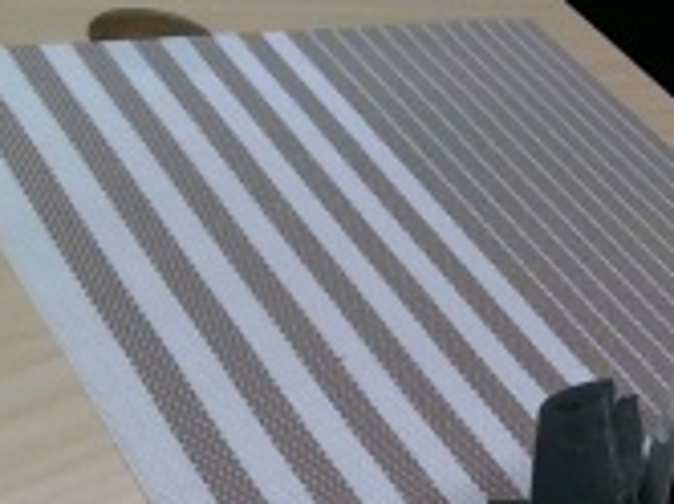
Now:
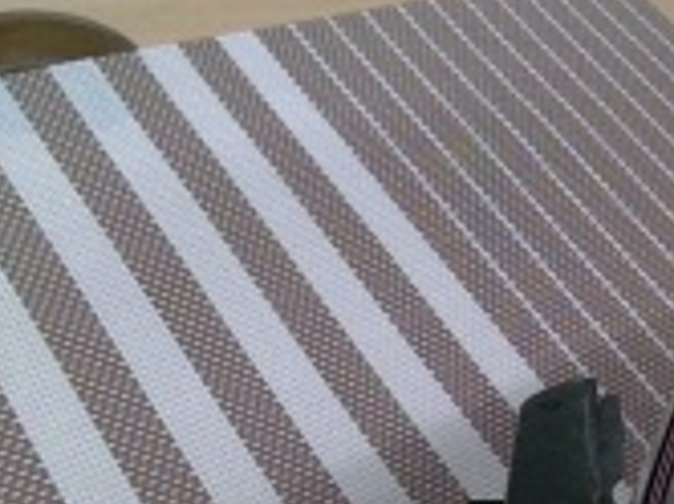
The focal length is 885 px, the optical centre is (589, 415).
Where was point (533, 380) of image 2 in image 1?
[456, 228]
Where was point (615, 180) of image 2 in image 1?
[519, 135]
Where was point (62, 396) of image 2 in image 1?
[175, 198]
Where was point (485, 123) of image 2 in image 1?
[434, 96]
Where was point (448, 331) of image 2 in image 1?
[404, 198]
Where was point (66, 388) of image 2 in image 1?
[177, 195]
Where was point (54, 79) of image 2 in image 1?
[163, 45]
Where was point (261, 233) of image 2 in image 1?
[290, 136]
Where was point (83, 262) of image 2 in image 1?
[184, 137]
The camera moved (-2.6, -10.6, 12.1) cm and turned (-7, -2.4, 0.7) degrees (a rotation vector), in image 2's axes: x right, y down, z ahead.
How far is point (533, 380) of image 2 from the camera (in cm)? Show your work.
Same point in image 1: (456, 228)
Lens distortion: small
Corrected for the turn = (456, 228) rotated by (7, 2.4, -0.7) degrees = (487, 114)
Shift in y = 114 - 380 = -266 px
Pixels from centre = 114 - 415 = -301 px
Depth = (focal length × move down - pixels from centre × move ahead) / shift = (885 × (-10.6) - (-301) × 12.1) / (-266) = (-9381 - (-3642.1)) / (-266) = -5738.9 / (-266) = 21.6 cm
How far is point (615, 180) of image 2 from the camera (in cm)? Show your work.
Same point in image 1: (519, 135)
Lens distortion: small
Corrected for the turn = (519, 135) rotated by (7, 2.4, -0.7) degrees = (550, 12)
Shift in y = 12 - 180 = -168 px
Pixels from centre = 12 - 415 = -403 px
Depth = (focal length × move down - pixels from centre × move ahead) / shift = (885 × (-10.6) - (-403) × 12.1) / (-168) = (-9381 - (-4876.3)) / (-168) = -4504.7 / (-168) = 26.8 cm
